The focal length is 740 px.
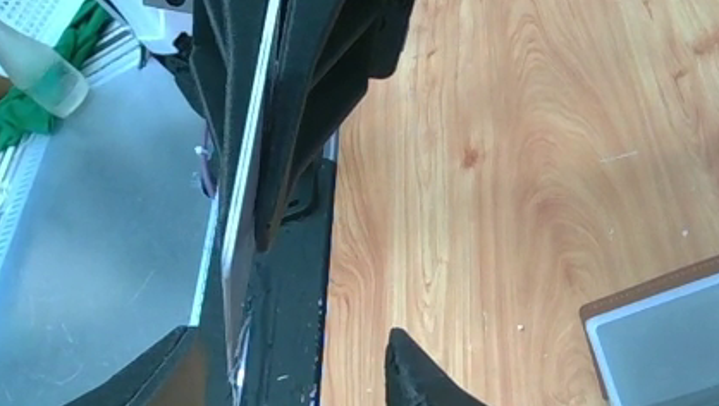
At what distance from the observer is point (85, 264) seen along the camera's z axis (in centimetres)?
73.1

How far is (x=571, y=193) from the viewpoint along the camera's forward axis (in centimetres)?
46.8

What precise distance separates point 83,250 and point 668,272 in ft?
1.864

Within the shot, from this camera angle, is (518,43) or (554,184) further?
(518,43)

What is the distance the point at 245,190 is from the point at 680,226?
32.5 centimetres

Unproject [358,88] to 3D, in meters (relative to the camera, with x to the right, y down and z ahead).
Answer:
(-0.001, -0.033, 0.217)

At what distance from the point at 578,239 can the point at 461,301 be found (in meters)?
0.079

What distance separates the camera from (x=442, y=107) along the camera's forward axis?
0.579 m

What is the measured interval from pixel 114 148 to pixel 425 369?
2.570 ft

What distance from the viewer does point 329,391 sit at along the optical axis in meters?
0.479

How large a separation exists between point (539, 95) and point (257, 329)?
26.4 centimetres

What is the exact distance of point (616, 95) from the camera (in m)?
0.494

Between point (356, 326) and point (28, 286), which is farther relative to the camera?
point (28, 286)

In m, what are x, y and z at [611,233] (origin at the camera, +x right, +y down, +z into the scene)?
(0.145, 0.018, 0.437)

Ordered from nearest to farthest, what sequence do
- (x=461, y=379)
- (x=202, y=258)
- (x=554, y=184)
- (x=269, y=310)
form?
(x=461, y=379) < (x=554, y=184) < (x=269, y=310) < (x=202, y=258)

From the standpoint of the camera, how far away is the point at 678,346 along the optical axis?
0.361 metres

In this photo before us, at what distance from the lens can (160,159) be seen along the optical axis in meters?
0.769

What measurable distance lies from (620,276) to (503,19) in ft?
0.856

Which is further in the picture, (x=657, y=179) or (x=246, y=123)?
(x=657, y=179)

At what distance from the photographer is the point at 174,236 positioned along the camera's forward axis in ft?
2.206

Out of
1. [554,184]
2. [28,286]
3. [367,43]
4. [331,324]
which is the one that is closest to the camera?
[367,43]

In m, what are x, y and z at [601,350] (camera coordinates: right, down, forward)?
(0.123, 0.075, 0.380)

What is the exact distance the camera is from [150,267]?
667mm
